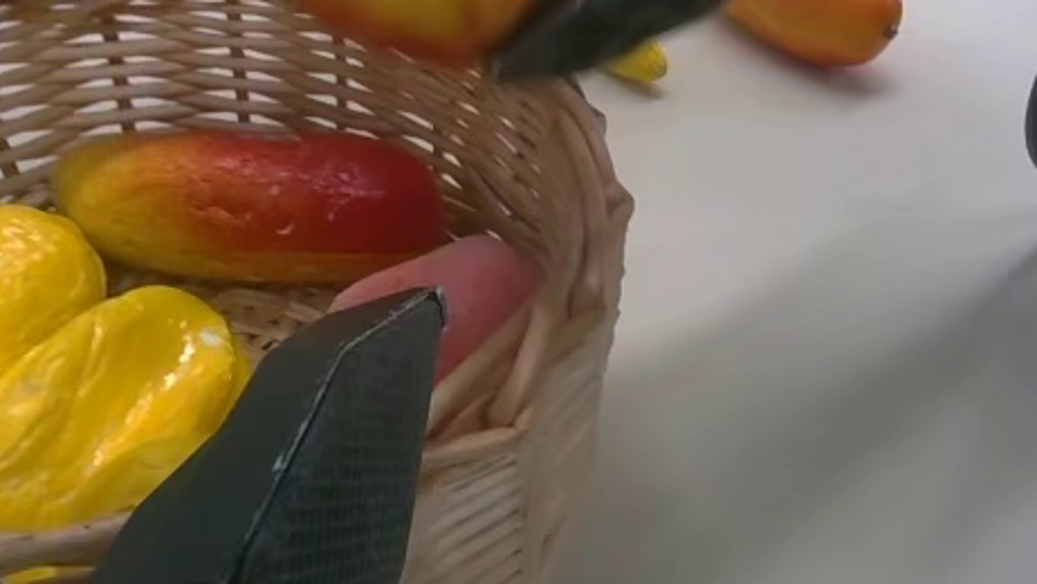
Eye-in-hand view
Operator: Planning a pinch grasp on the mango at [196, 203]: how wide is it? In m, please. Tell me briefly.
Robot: From the image, the width of the mango at [196, 203] is estimated at 0.048 metres.
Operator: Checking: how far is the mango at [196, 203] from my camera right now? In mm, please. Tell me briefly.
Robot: The mango at [196, 203] is at a depth of 269 millimetres.
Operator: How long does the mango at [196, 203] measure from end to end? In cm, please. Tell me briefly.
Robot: The longest measurement of the mango at [196, 203] is around 11.3 centimetres.
